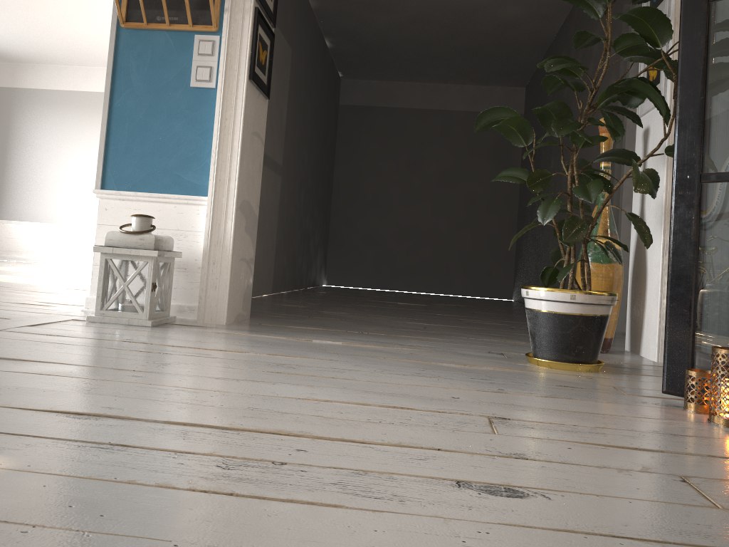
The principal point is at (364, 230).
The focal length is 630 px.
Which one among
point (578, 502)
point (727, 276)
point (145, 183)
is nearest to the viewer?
point (578, 502)

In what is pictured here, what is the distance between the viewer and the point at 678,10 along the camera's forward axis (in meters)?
2.86

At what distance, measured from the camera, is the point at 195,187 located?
303 centimetres

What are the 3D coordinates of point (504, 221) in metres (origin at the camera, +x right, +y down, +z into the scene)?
(1.96, -0.12, 8.82)

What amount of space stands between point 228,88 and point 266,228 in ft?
8.11

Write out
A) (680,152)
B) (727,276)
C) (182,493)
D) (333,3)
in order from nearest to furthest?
(182,493), (727,276), (680,152), (333,3)

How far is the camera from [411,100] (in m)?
9.04

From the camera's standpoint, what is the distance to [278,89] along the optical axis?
544cm

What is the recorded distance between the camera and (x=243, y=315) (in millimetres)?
3230

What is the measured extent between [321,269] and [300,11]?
3600 mm

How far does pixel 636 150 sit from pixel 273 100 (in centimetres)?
308

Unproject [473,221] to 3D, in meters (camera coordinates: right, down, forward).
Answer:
(1.54, -0.12, 8.86)

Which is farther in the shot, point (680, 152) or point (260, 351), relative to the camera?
point (260, 351)

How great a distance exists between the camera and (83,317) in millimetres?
2798

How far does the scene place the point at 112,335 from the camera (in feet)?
7.59

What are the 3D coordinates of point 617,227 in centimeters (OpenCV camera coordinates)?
(176, -2, 438)

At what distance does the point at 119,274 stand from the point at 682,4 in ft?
7.69

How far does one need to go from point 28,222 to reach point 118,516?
32.3 ft

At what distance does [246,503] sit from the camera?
84cm

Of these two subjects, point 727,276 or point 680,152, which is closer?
point 727,276

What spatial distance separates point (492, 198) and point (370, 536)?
27.3 ft

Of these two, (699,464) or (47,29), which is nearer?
(699,464)

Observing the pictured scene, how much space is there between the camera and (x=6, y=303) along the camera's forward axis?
3.20 meters
